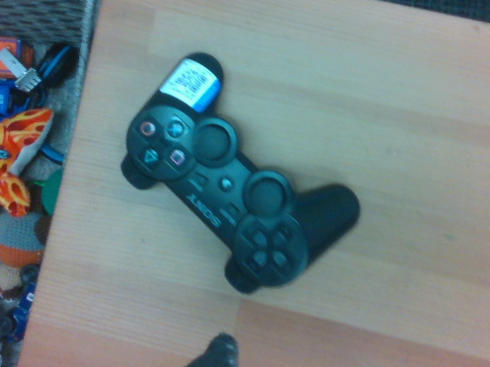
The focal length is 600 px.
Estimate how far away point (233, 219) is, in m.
0.365
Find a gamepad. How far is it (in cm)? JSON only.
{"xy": [275, 229], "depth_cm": 35.9}
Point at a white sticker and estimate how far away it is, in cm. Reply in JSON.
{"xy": [192, 83], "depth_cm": 37.8}
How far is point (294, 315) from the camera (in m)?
0.400
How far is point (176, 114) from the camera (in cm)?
36.6
